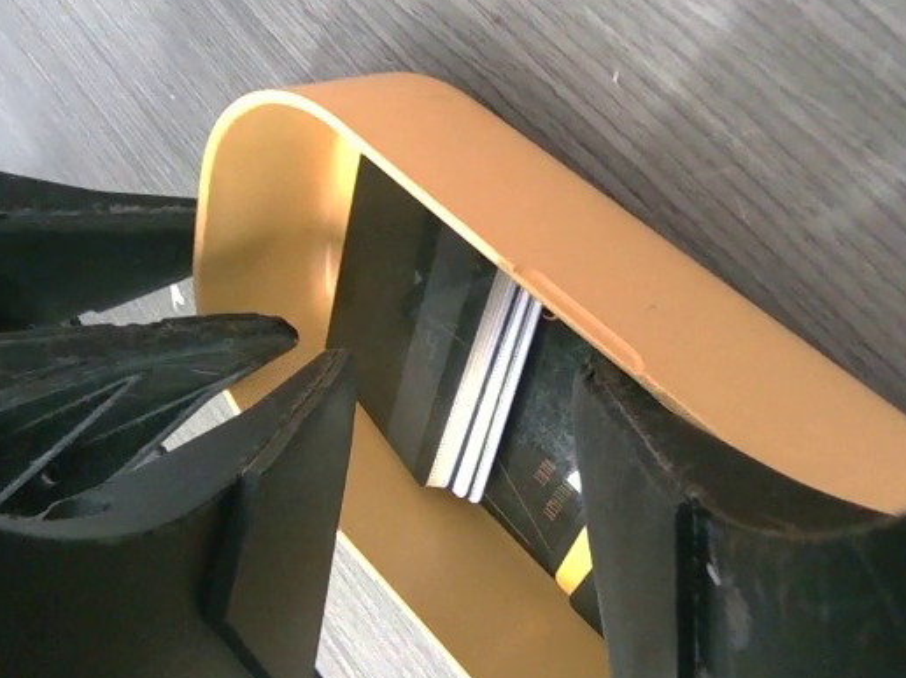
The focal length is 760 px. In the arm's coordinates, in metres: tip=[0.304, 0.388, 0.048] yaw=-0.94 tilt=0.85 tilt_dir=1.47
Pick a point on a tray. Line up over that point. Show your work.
Tray: at (654, 323)
Where the gripper would land: (515, 339)
Error right in the picture: about 0.039 m
Error up in the picture: about 0.019 m
Picture right, in the arm's axes = (cos(yaw), sin(yaw)) = (cos(-0.94), sin(-0.94)) = (0.590, -0.808)
Picture up, in the arm's axes = (-sin(yaw), cos(yaw)) = (0.808, 0.590)
Move = error right * picture right + error up * picture up = 0.039 * (0.590, -0.808) + 0.019 * (0.808, 0.590) = (0.038, -0.020) m
Goal = tip + move = (0.304, 0.388) + (0.038, -0.020) = (0.342, 0.368) m
Length of the move = sqrt(0.038^2 + (-0.020)^2) = 0.043 m
Lined up before the move (within 0.02 m)? 0.043 >= 0.02, so no
